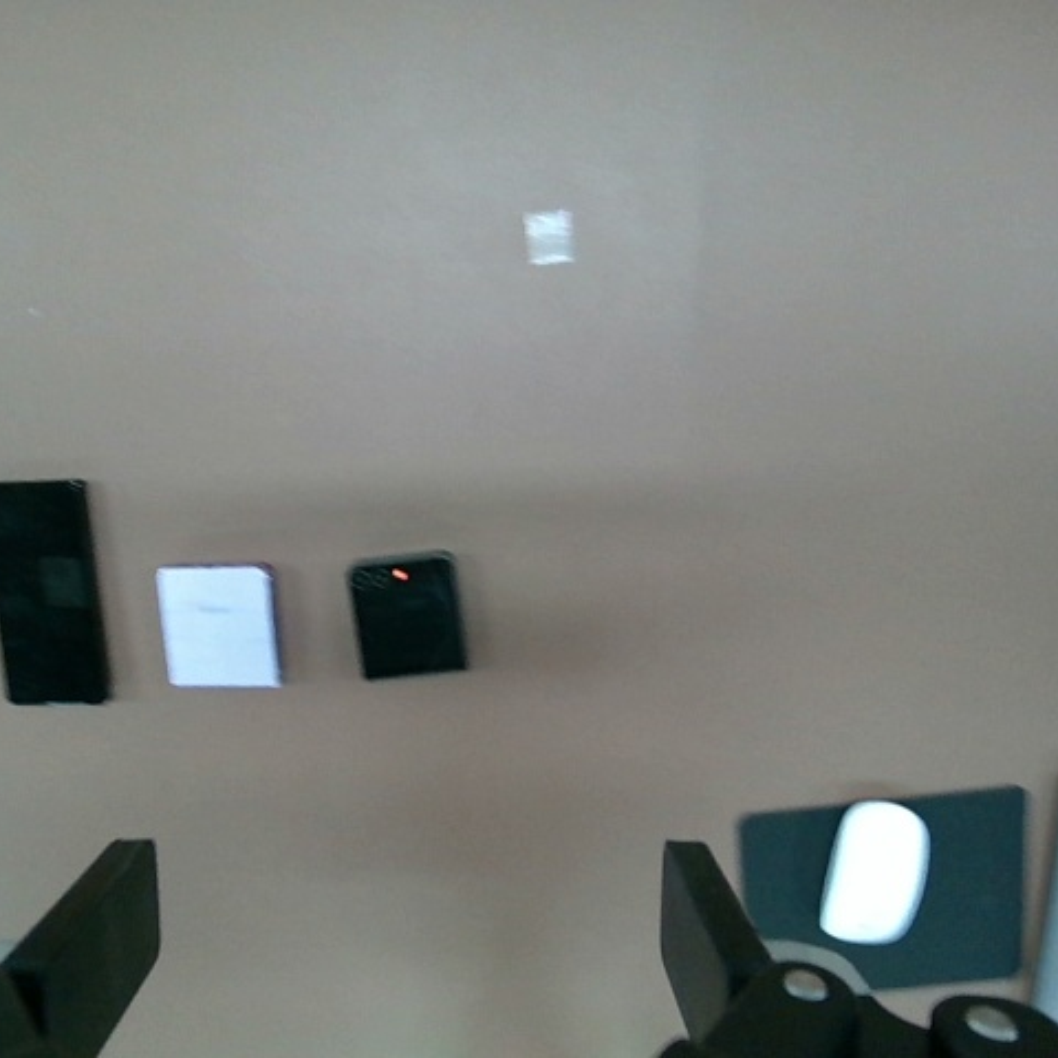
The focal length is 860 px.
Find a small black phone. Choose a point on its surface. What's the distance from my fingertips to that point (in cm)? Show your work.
Where the fingertips would meet: pixel (411, 861), depth ≈ 16.4 cm
Small black phone: pixel (40, 549), depth ≈ 56.5 cm
Ahead = object depth - fingertip depth = 56.5 - 16.4 = 40.1 cm
Right of the fingertips ≈ -27.2 cm
Down from the fingertips ≈ -5.5 cm
Straight-line distance = sqrt(ahead^2 + right^2 + down^2) = sqrt(40.1^2 + (-27.2)^2 + (-5.5)^2) = 48.8 cm
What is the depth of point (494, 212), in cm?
51.8
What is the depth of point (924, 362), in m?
0.534
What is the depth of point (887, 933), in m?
0.611
